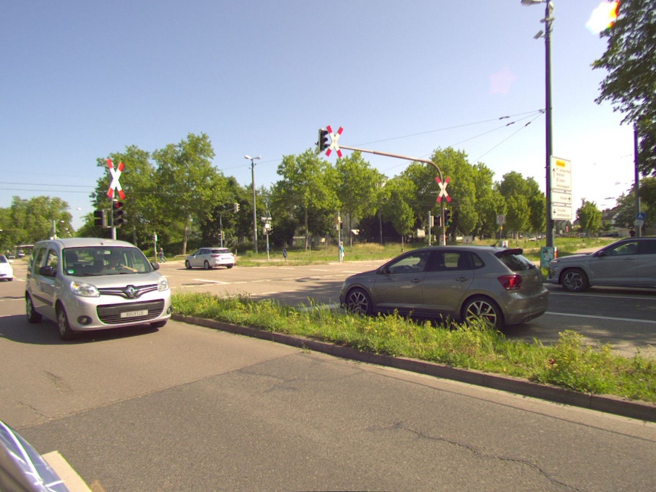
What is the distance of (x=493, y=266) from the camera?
636 centimetres

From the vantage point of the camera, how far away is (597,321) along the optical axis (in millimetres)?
7163

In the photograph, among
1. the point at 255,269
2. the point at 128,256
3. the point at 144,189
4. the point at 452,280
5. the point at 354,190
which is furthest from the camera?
the point at 354,190

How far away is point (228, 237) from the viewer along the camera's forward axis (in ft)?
186

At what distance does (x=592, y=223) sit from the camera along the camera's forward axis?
71.1 meters

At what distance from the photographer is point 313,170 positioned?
51147 mm

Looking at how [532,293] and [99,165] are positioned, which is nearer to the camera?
[532,293]

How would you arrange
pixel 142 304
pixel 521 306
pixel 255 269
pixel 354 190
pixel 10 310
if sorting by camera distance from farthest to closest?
pixel 354 190 > pixel 255 269 > pixel 10 310 > pixel 142 304 > pixel 521 306

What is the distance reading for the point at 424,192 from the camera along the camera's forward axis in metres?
69.0

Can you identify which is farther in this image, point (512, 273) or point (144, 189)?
point (144, 189)

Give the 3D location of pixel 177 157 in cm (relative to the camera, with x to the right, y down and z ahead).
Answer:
(-1841, -1060, 5097)

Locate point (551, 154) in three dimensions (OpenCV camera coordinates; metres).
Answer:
(9.07, -3.61, 16.25)

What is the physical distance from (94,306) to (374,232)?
6792 cm

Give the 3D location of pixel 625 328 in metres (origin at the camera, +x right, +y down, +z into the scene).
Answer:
(4.88, 1.31, 6.51)

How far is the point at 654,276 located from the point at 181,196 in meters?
54.1

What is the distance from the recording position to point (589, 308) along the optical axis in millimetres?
8703

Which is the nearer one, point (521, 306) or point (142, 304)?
point (521, 306)

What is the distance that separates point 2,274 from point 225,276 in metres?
13.4

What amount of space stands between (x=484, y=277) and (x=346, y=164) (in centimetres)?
5113

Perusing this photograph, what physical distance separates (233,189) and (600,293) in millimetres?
52068

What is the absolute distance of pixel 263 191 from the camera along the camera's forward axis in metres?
64.6

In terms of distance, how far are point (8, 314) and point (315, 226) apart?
53401 millimetres

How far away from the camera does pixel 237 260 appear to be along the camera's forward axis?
87.8 ft
